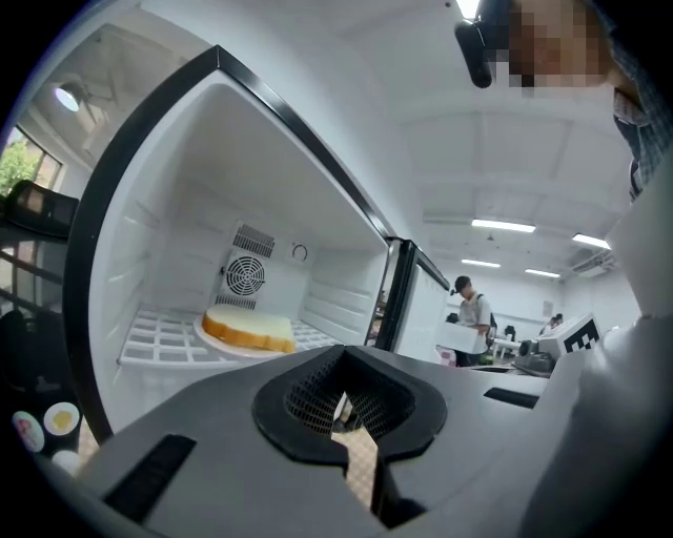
Depth estimate for the bread at (249,328), please. Measure in feet.
0.6
Depth estimate for the point at (390,226), please. Measure in feet.
7.4
Depth estimate for the point at (304,270), please. Measure in feet.
1.4
Depth estimate for the point at (419,274), please. Measure in feet.
1.1
Depth estimate for the point at (409,184), please. Measure in feet.
8.8
Depth estimate for the point at (218,351), please. Measure in feet.
0.5
So how far away from us is the point at (389,189) in this picture in feet?
6.8
